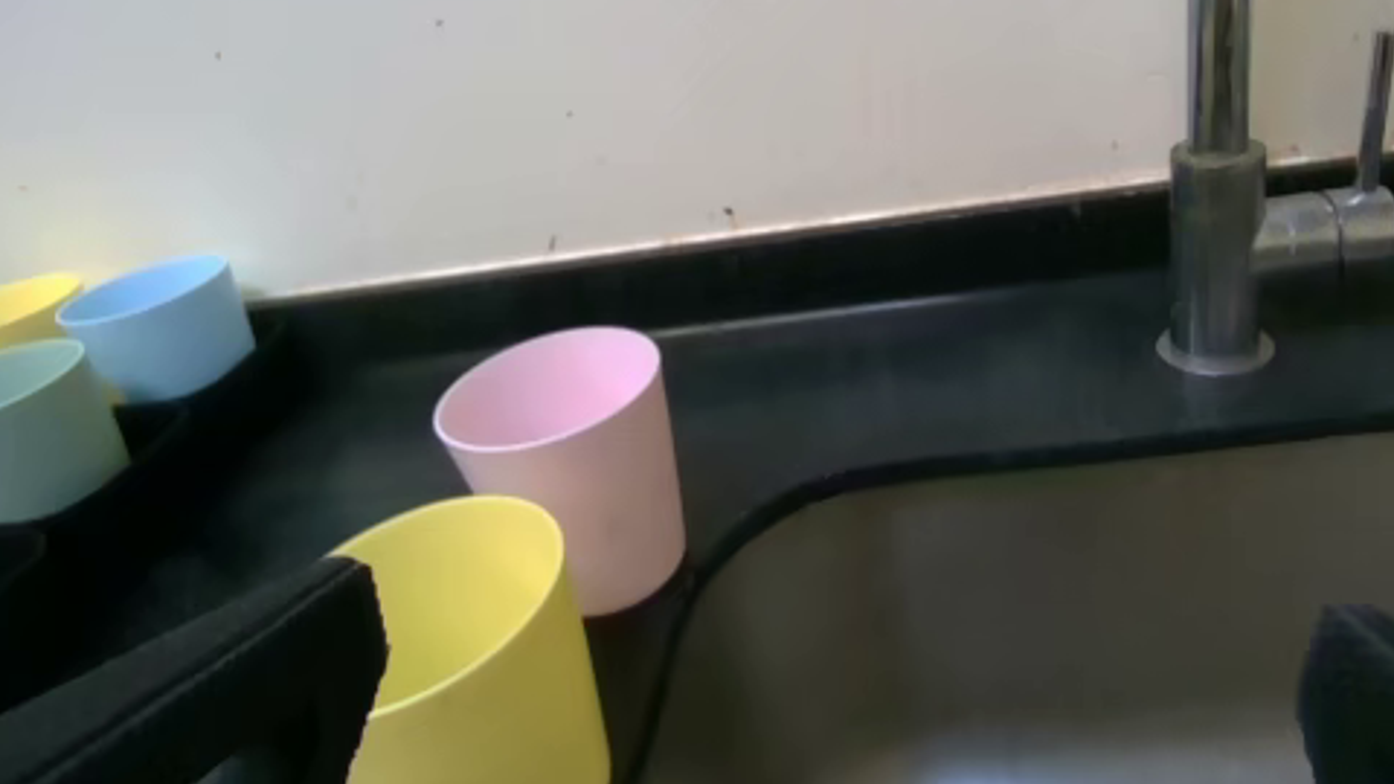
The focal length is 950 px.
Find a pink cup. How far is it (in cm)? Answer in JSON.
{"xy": [559, 466], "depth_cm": 30.2}
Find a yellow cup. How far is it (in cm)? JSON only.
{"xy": [486, 736], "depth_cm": 22.0}
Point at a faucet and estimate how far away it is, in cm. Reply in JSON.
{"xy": [1241, 236], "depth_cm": 37.2}
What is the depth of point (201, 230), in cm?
52.0
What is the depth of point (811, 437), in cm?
40.7
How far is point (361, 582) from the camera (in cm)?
9.4
